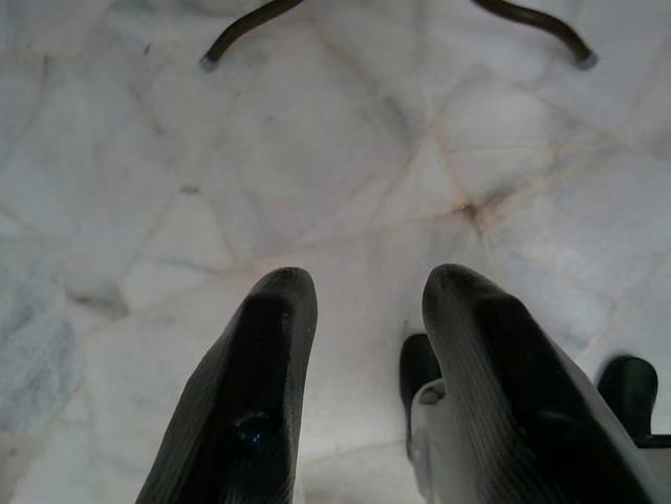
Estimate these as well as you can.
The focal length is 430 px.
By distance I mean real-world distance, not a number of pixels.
Q: How far do you reckon point x=374, y=333 is from point x=137, y=414? No need to be exact.
A: About 42 centimetres, straight-line.
Q: How far do you reckon point x=165, y=26 is from point x=81, y=395? No need to be exact.
A: About 70 centimetres, straight-line.
Q: How far do you reckon point x=355, y=128 is from point x=186, y=122? No need to be exact.
A: About 33 centimetres, straight-line.
